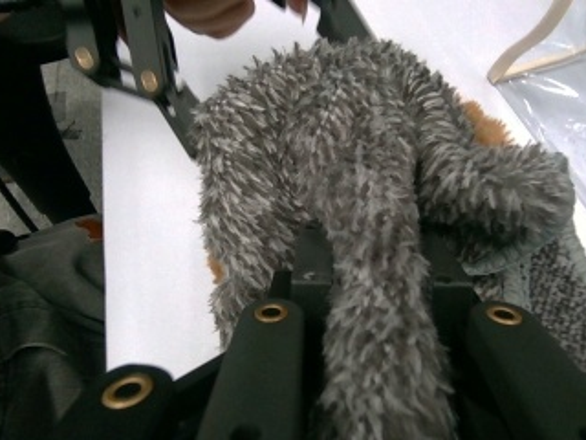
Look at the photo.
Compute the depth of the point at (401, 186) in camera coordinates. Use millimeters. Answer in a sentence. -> The z-distance from the camera to the point at (401, 186) is 85 millimeters.
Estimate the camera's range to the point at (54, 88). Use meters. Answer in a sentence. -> Seen from the camera, the point at (54, 88) lies at a depth of 1.447 meters.
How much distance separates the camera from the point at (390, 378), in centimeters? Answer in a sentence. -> The point at (390, 378) lies at roughly 6.2 centimeters from the camera.
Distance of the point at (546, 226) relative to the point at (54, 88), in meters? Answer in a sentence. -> From the point at (54, 88) to the point at (546, 226) it is 1.689 meters.
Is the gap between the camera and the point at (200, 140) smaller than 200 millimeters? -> yes
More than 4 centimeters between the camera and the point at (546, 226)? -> yes
